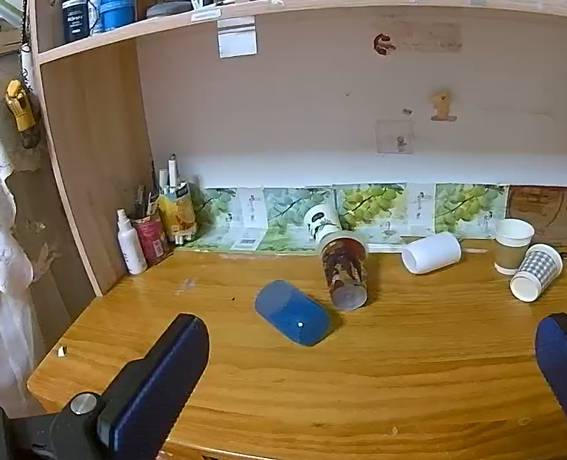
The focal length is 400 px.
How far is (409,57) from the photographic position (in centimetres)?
65.9

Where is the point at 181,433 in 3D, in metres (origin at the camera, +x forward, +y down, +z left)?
(0.441, 0.252, 0.139)

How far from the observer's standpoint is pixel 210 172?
87.8 cm

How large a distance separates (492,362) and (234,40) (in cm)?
72.7

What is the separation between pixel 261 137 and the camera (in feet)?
2.658

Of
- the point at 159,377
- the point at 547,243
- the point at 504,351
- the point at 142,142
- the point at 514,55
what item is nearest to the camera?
the point at 159,377

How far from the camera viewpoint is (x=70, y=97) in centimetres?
61.2

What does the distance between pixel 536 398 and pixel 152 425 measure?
0.482 meters

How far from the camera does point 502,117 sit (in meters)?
0.660

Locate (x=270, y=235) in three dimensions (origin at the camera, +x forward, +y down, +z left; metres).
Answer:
(0.873, 0.013, 0.028)

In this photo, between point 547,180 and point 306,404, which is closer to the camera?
point 306,404

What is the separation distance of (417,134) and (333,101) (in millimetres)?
177

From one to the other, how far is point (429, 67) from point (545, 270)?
42.3cm

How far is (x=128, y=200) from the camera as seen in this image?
0.813 meters

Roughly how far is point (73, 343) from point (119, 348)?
0.337 ft

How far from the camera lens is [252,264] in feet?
2.549

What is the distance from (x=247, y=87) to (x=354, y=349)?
54.0 centimetres

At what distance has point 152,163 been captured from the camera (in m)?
0.895

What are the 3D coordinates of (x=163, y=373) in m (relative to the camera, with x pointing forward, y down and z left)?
(0.092, 0.035, 0.031)

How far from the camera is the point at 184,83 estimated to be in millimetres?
798

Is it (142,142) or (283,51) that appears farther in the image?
(142,142)

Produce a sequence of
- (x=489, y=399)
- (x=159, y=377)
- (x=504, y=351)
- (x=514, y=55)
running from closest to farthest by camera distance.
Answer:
(x=159, y=377) → (x=489, y=399) → (x=504, y=351) → (x=514, y=55)

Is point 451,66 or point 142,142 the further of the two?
point 142,142
